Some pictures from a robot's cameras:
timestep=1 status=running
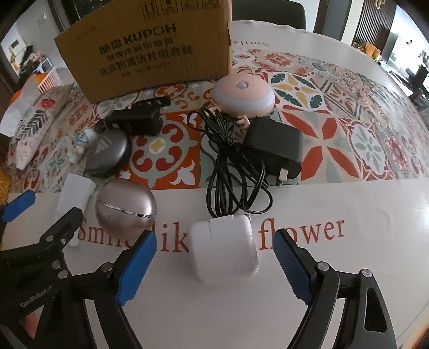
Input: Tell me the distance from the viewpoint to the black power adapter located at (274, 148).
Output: 0.132 m.
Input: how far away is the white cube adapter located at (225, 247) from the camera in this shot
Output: 0.102 m.
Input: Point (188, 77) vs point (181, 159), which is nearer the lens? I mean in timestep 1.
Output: Point (181, 159).
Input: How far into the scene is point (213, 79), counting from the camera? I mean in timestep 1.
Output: 0.221 m.
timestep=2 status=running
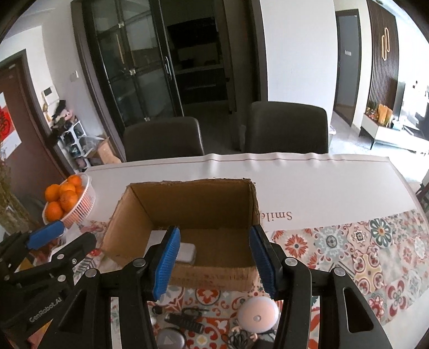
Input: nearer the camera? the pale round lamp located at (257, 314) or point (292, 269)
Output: Point (292, 269).
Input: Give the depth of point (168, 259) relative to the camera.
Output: 0.082 m.
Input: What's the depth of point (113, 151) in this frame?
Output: 1.665 m.
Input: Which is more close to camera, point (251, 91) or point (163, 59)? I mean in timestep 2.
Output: Point (163, 59).
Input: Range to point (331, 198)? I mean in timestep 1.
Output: 0.139 m.
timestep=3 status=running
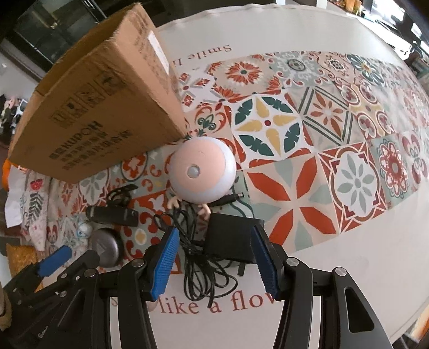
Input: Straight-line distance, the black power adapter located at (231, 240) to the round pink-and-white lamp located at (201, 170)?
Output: 0.069 m.
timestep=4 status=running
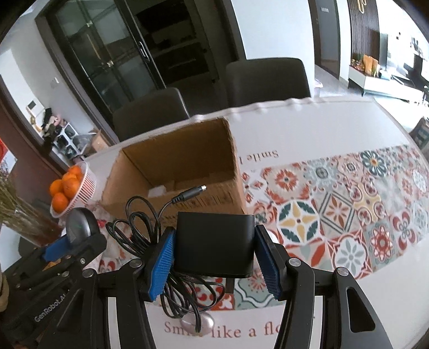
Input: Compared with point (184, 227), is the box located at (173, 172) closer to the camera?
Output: No.
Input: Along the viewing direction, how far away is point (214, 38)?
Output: 1.127 m.
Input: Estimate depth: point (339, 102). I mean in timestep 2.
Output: 2.620 m.
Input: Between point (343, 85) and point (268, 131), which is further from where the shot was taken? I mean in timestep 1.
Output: Point (343, 85).
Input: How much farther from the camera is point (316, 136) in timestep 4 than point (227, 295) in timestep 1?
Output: 0.299 m.
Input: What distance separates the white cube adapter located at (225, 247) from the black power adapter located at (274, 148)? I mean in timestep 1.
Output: 0.085 m.
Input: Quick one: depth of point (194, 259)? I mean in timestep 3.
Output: 0.151 m.
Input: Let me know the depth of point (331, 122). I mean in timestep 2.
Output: 2.304 m.
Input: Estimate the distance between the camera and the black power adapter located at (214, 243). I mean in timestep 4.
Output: 0.104 m.
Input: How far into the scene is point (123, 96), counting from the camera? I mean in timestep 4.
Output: 1.391 m.
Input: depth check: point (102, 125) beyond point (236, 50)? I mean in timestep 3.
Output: No.
